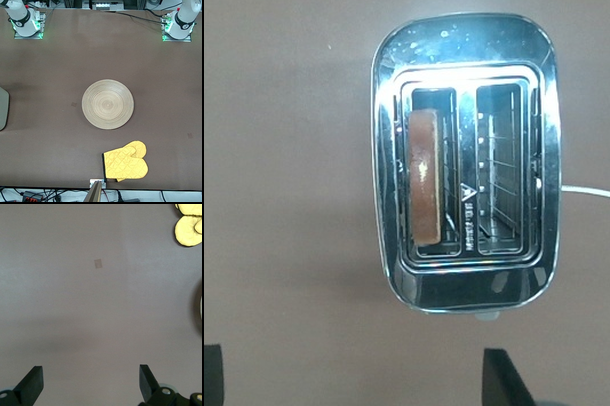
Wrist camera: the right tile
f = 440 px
As for the bread @ (424, 175) and the spot at (489, 239), the farther away is the spot at (489, 239).
Measured in 3D, the distance from the bread @ (424, 175) to the spot at (204, 114) is 34 cm.
The distance from the camera to the toaster @ (466, 160) is 36 cm.
